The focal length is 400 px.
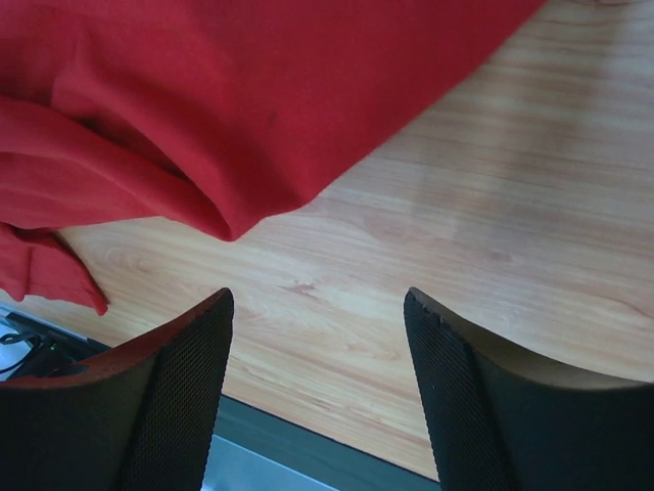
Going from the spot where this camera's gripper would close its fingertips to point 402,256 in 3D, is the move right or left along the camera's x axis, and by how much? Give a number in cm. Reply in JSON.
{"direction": "right", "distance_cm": 3.8}

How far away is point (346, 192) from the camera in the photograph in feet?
0.563

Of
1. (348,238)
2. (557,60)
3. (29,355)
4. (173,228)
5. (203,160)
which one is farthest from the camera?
(29,355)

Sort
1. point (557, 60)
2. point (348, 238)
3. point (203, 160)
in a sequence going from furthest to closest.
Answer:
1. point (348, 238)
2. point (203, 160)
3. point (557, 60)

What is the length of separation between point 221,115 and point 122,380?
117 mm

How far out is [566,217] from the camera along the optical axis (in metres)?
0.140

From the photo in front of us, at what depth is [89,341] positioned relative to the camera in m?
0.465

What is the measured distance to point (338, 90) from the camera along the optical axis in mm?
138

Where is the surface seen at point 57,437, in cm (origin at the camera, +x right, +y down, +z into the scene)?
(-3.7, 2.7, 5.5)

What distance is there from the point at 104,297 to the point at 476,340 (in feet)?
1.163

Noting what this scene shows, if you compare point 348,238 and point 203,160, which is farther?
point 348,238

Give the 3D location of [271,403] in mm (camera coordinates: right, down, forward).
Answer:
(-47, 148, 365)

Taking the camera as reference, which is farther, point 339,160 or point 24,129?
point 24,129

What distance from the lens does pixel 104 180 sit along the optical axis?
19.6 centimetres

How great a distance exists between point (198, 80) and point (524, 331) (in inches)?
7.06

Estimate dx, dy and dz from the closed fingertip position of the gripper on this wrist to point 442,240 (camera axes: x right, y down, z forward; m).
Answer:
(0.052, -0.022, 0.019)

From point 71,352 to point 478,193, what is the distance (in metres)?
0.514

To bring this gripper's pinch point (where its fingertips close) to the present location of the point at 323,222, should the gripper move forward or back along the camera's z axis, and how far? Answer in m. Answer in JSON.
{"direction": "forward", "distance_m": 0.040}

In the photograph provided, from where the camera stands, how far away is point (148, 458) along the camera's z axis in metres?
0.078

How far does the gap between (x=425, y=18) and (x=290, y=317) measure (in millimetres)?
187

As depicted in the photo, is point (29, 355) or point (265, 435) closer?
point (265, 435)

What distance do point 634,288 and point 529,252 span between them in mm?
39

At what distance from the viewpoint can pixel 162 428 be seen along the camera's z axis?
0.278ft

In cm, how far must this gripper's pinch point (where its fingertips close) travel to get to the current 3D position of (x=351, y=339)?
10.4

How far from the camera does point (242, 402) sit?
15.46 inches

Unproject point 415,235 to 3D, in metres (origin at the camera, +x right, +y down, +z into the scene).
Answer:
(0.040, -0.003, 0.172)

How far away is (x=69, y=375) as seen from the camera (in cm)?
7.1
